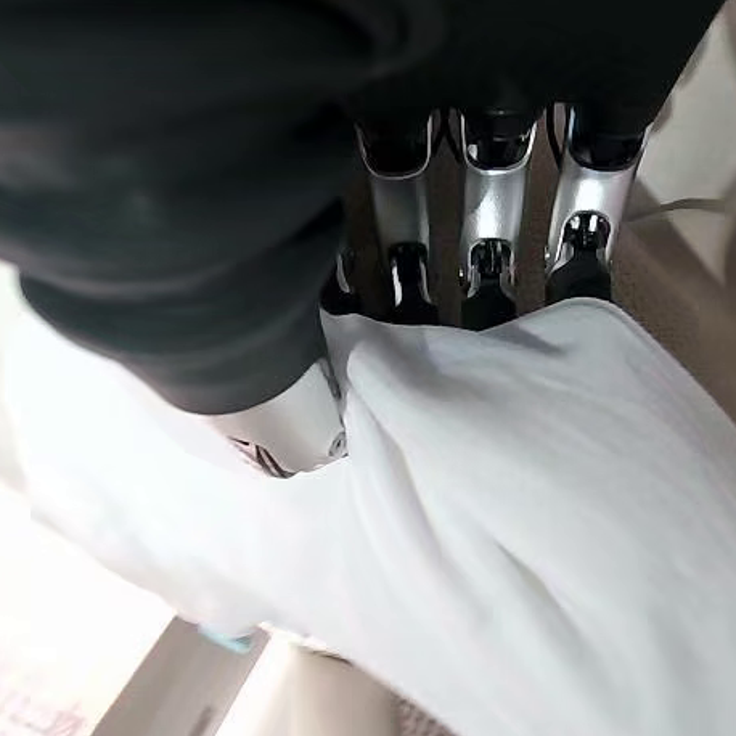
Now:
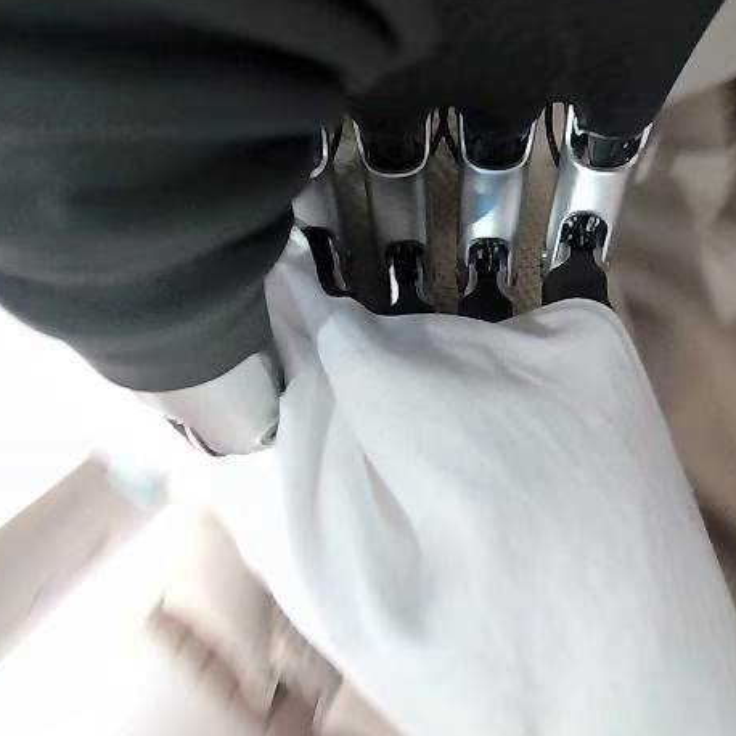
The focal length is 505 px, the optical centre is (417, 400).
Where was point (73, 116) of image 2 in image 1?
on the gripper
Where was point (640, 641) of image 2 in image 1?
[711, 535]
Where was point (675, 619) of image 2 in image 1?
out of view
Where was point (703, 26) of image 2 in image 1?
on the gripper
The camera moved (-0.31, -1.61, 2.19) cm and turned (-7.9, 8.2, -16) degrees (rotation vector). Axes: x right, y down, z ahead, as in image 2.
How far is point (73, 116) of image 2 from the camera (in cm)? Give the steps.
Match in image 1: it moves with the camera, so can't triangulate
Depth ≈ 4.2 cm
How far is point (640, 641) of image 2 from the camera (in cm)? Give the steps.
Match in image 1: (711, 535)
Lens distortion: small
Without the rotation = (711, 535) rotated by (7.9, -8.2, 16) degrees = (580, 516)
Disparity in y = 516 - 641 = -125 px
Pixels from centre = 516 - 400 = 116 px
Depth = (focal length · move down - pixels from centre · move ahead) / disparity = (505 · (-1.61) - 116 · 2.19) / (-125) = (-813.05 - 254.04) / (-125) = -1067.09 / (-125) = 8.5 cm
